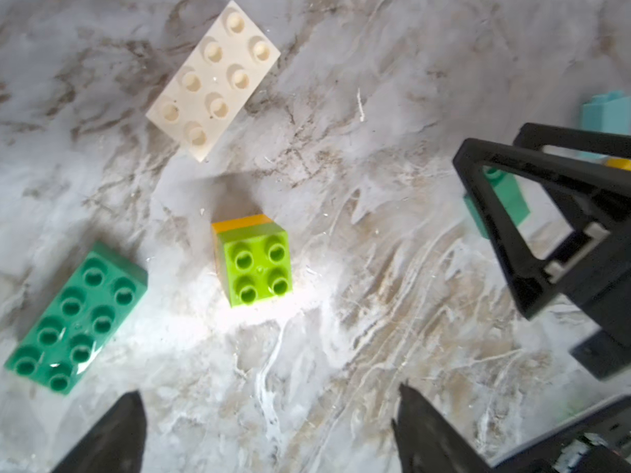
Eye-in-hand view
How do I reposition the tool tip sideways and up or down so it's aimed at the white long brick at [213, 79], in millimeters? No need to be exact.
27 to the left, 65 up
Along the approach direction, how far is the white long brick at [213, 79] past the fingertips, in millimeters? No need to be exact.
108
